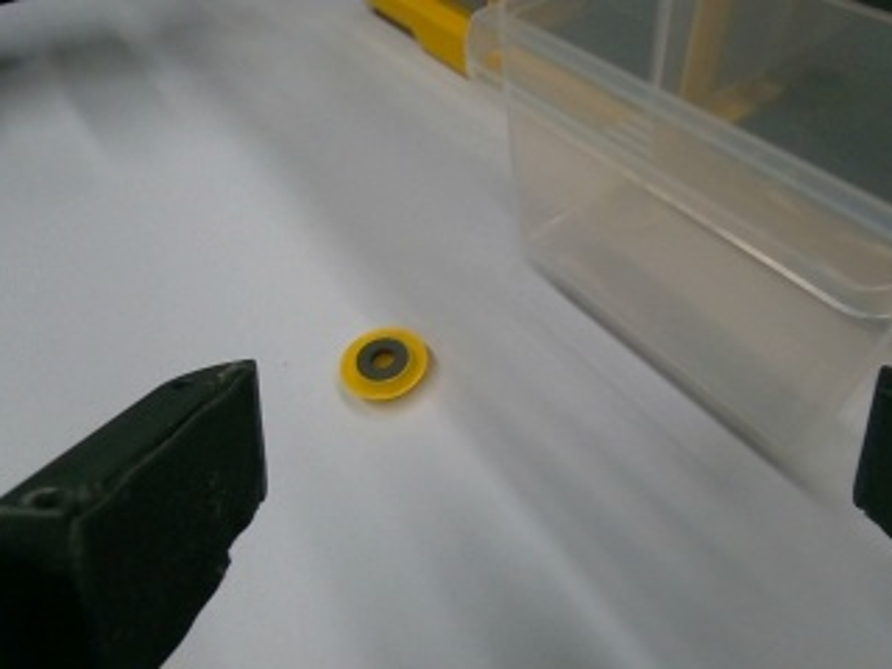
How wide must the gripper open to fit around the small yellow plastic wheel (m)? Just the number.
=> 0.029
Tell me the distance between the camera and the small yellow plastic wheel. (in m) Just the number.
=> 0.206
